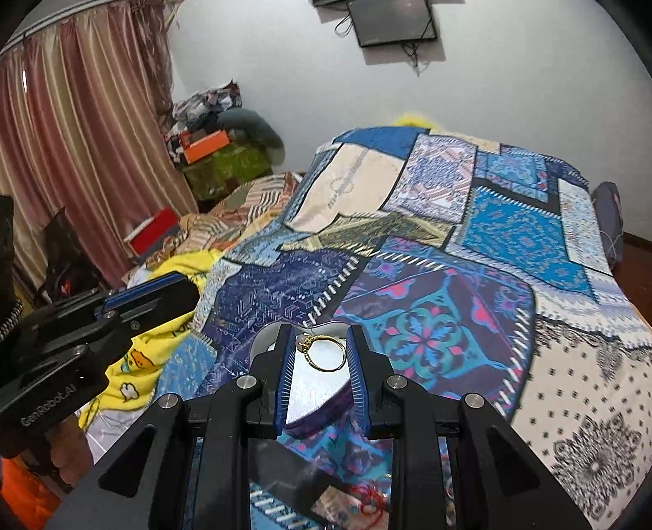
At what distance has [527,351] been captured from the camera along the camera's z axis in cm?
16.6

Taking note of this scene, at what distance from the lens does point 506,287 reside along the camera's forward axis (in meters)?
0.226

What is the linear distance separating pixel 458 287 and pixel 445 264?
0.040 m

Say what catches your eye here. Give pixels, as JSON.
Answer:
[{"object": "thin gold ring", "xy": [325, 352]}]

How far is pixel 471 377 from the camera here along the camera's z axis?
173 millimetres

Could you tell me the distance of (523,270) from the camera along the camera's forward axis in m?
0.281

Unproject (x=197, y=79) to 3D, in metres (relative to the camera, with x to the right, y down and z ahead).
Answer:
(-0.995, -1.481, 1.451)

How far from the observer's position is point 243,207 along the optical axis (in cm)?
101.8

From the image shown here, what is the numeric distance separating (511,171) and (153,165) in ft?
6.430

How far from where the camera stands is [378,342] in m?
0.226

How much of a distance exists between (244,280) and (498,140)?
4.444 ft

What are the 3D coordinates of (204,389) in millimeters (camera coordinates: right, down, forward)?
(-126, 130, 226)

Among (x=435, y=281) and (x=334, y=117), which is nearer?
(x=435, y=281)

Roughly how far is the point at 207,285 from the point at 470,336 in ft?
1.330

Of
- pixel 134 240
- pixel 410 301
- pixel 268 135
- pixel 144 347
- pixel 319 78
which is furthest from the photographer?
pixel 268 135

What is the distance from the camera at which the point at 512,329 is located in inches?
7.37

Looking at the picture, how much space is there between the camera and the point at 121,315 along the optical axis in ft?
0.297

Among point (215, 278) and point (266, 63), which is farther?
point (266, 63)
